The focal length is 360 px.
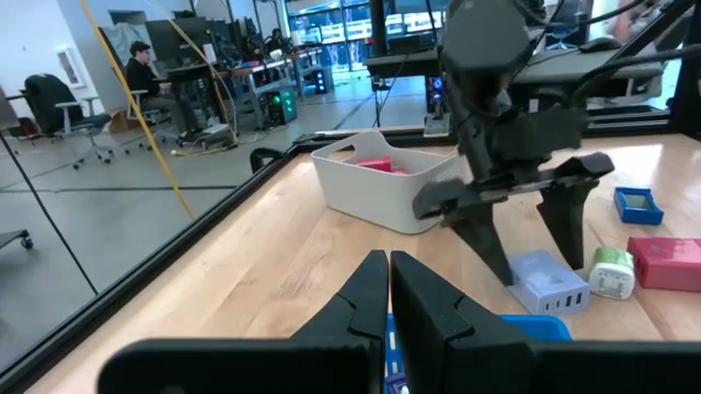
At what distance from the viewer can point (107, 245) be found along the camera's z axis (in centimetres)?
242.7

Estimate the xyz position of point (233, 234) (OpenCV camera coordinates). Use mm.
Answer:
(-169, 48, 500)

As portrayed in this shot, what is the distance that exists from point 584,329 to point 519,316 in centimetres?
9.5

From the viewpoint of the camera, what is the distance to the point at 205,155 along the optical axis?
421.6cm

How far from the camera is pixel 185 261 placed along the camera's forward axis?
45.2 centimetres

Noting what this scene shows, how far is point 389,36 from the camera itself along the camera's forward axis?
1.16 m

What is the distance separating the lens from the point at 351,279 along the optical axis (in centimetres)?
8.3

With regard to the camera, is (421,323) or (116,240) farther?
(116,240)

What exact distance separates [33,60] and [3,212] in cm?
274.8

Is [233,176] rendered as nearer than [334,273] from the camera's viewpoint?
No

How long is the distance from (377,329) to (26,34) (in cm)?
678.2

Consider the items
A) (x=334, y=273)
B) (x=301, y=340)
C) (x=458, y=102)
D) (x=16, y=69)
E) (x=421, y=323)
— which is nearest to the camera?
(x=301, y=340)

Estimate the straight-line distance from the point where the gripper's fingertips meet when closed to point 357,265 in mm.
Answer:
290

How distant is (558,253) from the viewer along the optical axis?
0.36 meters

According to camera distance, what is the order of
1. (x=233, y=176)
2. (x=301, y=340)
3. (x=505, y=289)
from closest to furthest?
(x=301, y=340) < (x=505, y=289) < (x=233, y=176)

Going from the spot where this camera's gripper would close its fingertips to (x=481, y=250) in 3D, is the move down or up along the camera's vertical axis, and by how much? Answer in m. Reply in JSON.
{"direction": "down", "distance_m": 0.026}

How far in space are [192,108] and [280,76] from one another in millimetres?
1347

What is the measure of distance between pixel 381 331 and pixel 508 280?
27.8 cm

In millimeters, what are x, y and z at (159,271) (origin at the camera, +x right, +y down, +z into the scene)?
(-239, 88, 433)

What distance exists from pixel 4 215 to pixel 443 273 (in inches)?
173.15

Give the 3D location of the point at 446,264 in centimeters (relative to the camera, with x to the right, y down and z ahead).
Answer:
(9.8, 6.7, 37.3)

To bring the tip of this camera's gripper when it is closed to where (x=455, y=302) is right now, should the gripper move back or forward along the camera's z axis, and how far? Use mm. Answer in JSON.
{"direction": "back", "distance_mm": 38}

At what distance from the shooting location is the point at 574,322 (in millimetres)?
283

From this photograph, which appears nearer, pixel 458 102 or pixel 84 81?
pixel 458 102

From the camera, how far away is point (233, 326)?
333 millimetres

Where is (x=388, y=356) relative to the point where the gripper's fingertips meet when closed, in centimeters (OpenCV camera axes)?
(1.4, 9.0, 13.8)

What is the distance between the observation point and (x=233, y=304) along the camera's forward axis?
0.36 meters
